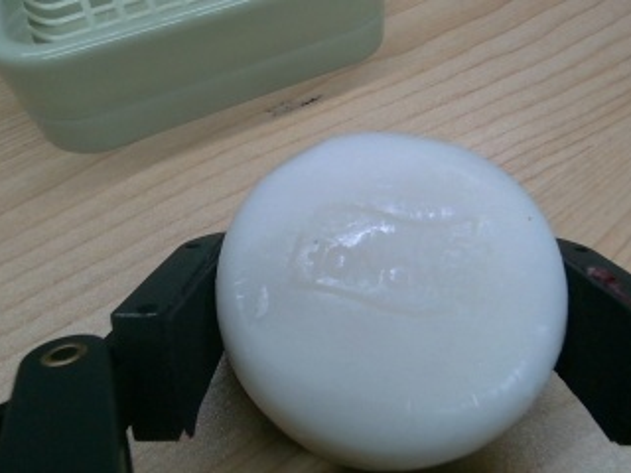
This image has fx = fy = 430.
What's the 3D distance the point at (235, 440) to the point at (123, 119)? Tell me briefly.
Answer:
That's roughly 9.5 cm.
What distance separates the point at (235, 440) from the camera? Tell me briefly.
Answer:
Maybe 9.7 cm.
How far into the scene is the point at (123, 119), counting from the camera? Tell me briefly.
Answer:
Somewhere near 12.9 cm.
